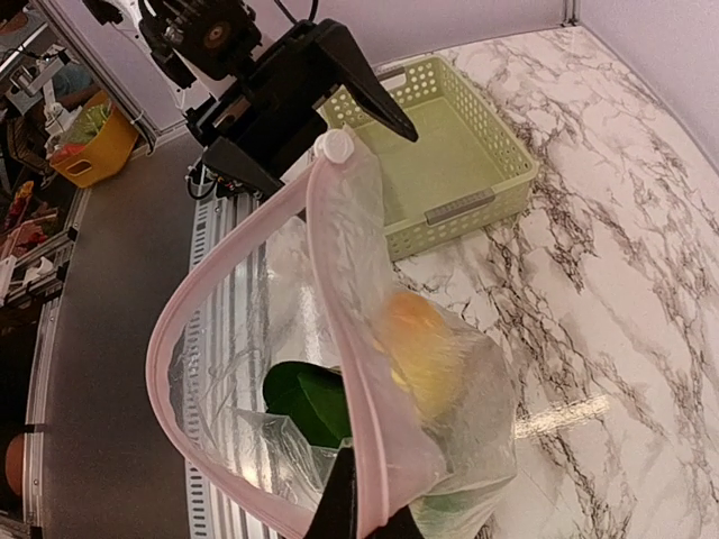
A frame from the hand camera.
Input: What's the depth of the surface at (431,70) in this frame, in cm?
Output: 55.7cm
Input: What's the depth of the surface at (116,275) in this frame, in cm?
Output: 63.3cm
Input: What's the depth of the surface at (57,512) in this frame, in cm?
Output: 43.4cm
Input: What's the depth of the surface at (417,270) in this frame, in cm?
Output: 46.9cm
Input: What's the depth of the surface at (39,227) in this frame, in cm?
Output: 114.6cm
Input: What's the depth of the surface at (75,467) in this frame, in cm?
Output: 46.7cm
